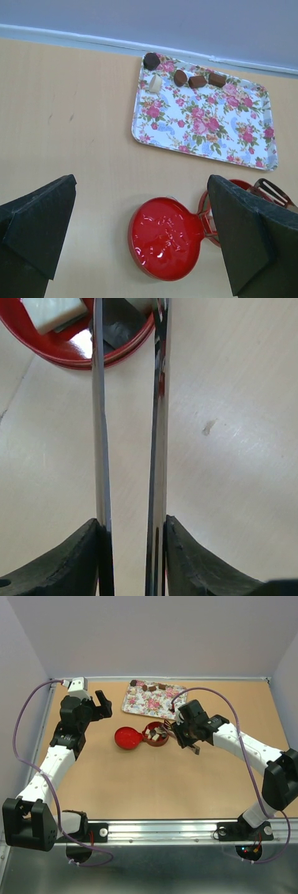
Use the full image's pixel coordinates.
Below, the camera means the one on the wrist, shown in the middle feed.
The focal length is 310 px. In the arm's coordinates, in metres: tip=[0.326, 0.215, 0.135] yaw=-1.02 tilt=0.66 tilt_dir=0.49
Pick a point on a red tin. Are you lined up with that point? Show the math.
Red tin: pixel (59, 354)
Where the gripper would land if lowered straight down: (131, 480)
Offset right in the picture ≈ -0.046 m
Offset up in the picture ≈ 0.090 m
Picture right, in the arm's axes = (cos(yaw), sin(yaw)) = (cos(-1.02), sin(-1.02)) = (0.523, -0.852)
Picture up, in the arm's axes = (-sin(yaw), cos(yaw)) = (0.852, 0.523)
Move = offset right · picture right + offset up · picture up = -0.046 · (0.523, -0.852) + 0.090 · (0.852, 0.523) = (0.053, 0.086) m
Target = tip + move = (0.326, 0.215) + (0.053, 0.086) = (0.379, 0.301) m
Distance to move = √(0.053² + 0.086²) = 0.101 m
Lined up (within 0.02 m)? 0.101 ≥ 0.02, so no
